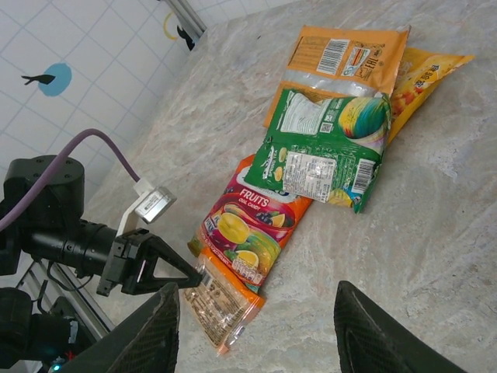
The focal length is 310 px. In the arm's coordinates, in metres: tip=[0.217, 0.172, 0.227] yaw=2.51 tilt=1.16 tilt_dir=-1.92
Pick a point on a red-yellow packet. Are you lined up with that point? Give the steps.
Red-yellow packet: pixel (423, 69)
Spot straight below the gripper: (401, 363)
Error right in the picture ≈ 0.105 m
Error up in the picture ≈ 0.279 m
Picture right, in the arm's axes = (cos(yaw), sin(yaw)) = (cos(2.51), sin(2.51)) = (-0.807, 0.590)
Picture up, in the arm's axes = (-sin(yaw), cos(yaw)) = (-0.590, -0.807)
Move = error right * picture right + error up * picture up = 0.105 * (-0.807, 0.590) + 0.279 * (-0.590, -0.807) = (-0.249, -0.163) m
Target = tip + move = (0.217, 0.172) + (-0.249, -0.163) = (-0.032, 0.009) m
Distance to move = sqrt((-0.249)^2 + (-0.163)^2) = 0.298 m
Lined up (within 0.02 m)? 0.298 >= 0.02, so no
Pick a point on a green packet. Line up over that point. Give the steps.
Green packet: pixel (320, 153)
Spot straight below the gripper: (401, 363)
Error right in the picture ≈ -0.023 m
Error up in the picture ≈ 0.200 m
Picture right, in the arm's axes = (cos(yaw), sin(yaw)) = (cos(2.51), sin(2.51)) = (-0.807, 0.590)
Picture up, in the arm's axes = (-sin(yaw), cos(yaw)) = (-0.590, -0.807)
Move = error right * picture right + error up * picture up = -0.023 * (-0.807, 0.590) + 0.200 * (-0.590, -0.807) = (-0.099, -0.175) m
Target = tip + move = (0.217, 0.172) + (-0.099, -0.175) = (0.118, -0.003) m
Distance to move = sqrt((-0.099)^2 + (-0.175)^2) = 0.201 m
Lined up to begin with (within 0.02 m)? 0.201 >= 0.02, so no
